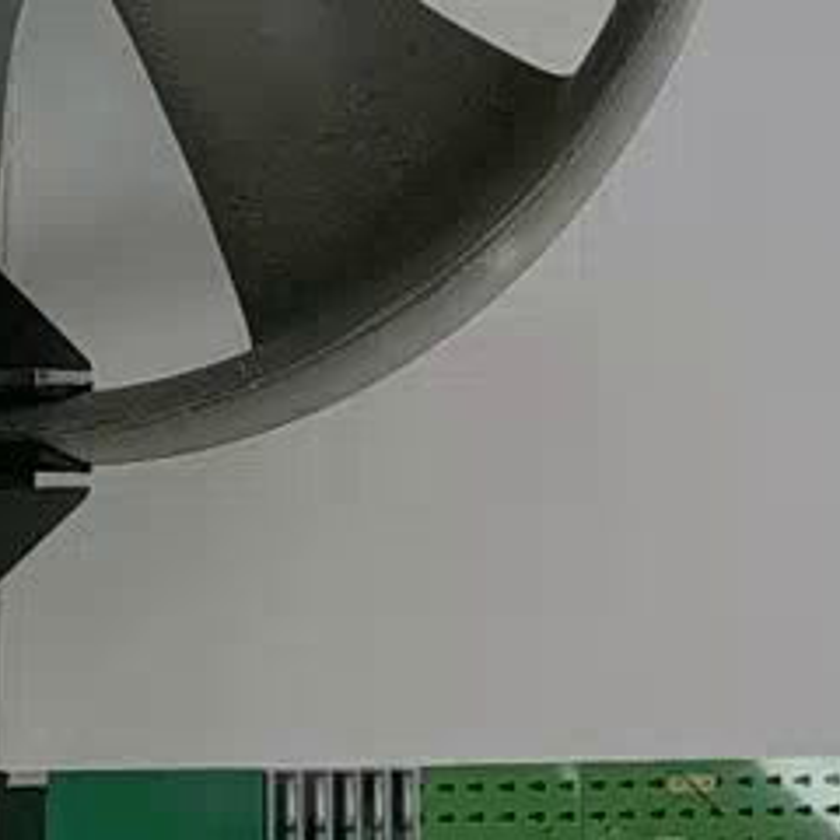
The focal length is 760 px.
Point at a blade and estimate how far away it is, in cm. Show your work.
Pixel: (355, 113)
Endpoints: (198, 174), (499, 49)
Span in pixels = √((499 − 198)² + (174 − 49)²) = 326 px
True span ≈ 6.8 cm
Distance from the camera = focal length × true span / span in pixels = 760 × 6.8 / 326 = 15.9 cm
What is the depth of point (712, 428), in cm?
39.8
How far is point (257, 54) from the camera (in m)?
0.15
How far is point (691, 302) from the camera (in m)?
0.40
